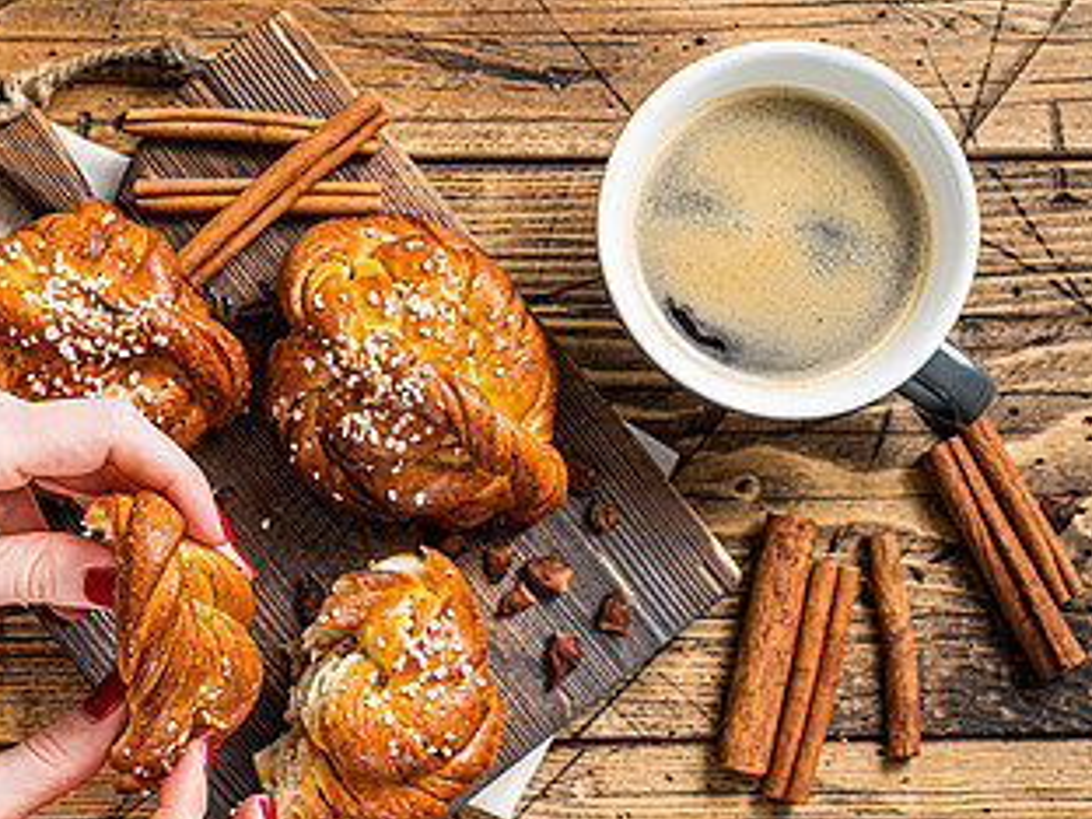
the white coffee mug depth (from camera): 20.5 inches
the golden brown pastry at (89, 320) depth (from camera): 20.6 inches
the black coffee depth (from camera): 21.0 inches
the rustic wooden plank at (351, 540) depth (from camera): 22.1 inches
the cinnamon stick at (222, 124) depth (from camera): 21.8 inches
point (845, 278) depth (from camera): 21.0 inches
estimated depth of point (845, 600): 22.9 inches
